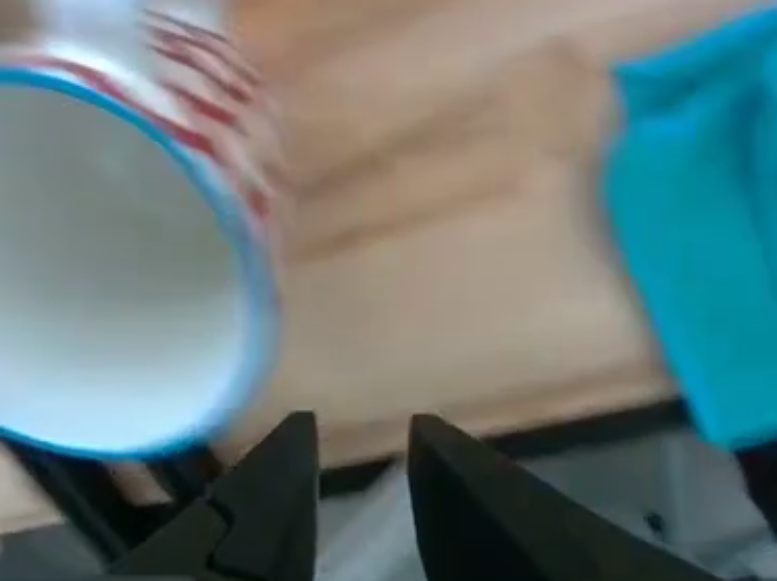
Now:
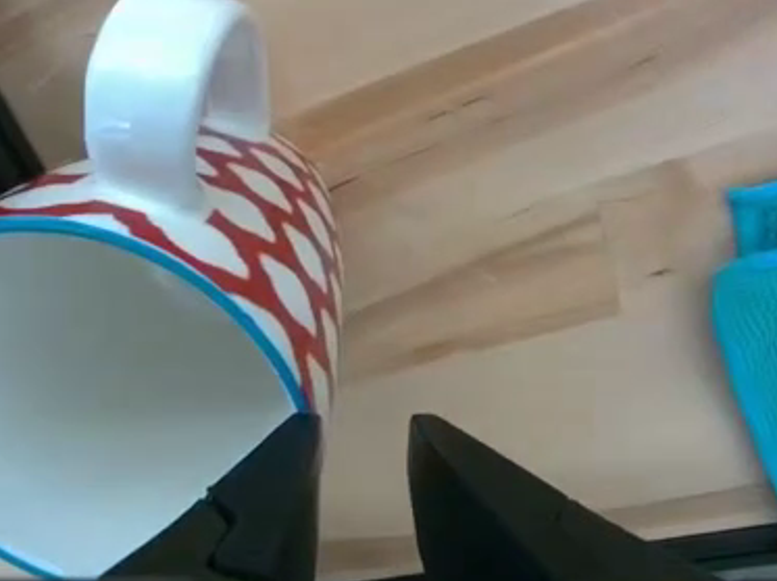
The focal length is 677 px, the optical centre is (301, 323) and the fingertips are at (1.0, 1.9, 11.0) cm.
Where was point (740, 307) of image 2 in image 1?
[625, 178]
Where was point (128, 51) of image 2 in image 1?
out of view
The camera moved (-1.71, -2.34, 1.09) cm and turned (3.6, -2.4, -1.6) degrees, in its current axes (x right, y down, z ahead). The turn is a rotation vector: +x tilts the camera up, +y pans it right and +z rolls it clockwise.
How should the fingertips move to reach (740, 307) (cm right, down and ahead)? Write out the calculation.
Match in image 1: (625, 178)
Lens distortion: small
Without the rotation = (625, 178) rotated by (-3.6, 2.4, 1.6) degrees = (660, 229)
Shift in x = 660 − 740 = -80 px
Pixels from centre = 660 − 301 = 359 px
Depth = (focal length × move right − pixels from centre × move ahead) ÷ shift = (677 × (-1.71) − 359 × 1.09) ÷ (-80) = (-1157.67 − 391.31) ÷ (-80) = -1548.98 ÷ (-80) = 19.4 cm
Right of the camera = (x − centre x) × depth ÷ focal length = (740 − 301) × 19.4 ÷ 677 = 12.6 cm
Down from the camera = (y − centre y) × depth ÷ focal length = (307 − 323) × 19.4 ÷ 677 = -0.5 cm
From the fingertips = (right, down, depth) − fingertips = (12.6, -0.5, 19.4) − (1.0, 1.9, 11.0) = (11.6, -2.4, 8.4) cm
Between the fingers? no
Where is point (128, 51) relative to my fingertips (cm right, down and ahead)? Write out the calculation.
Match in image 1: out of view, so can't triangulate
Depth ≈ 10.3 cm
Right of the camera = (x − centre x) × depth ÷ focal length = (128 − 301) × 10.3 ÷ 677 = -2.6 cm
Down from the camera = (y − centre y) × depth ÷ focal length = (51 − 323) × 10.3 ÷ 677 = -4.1 cm
From the fingertips = (right, down, depth) − fingertips = (-2.6, -4.1, 10.3) − (1.0, 1.9, 11.0) = (-3.6, -6.0, -0.7) cm
Between the fingers? no
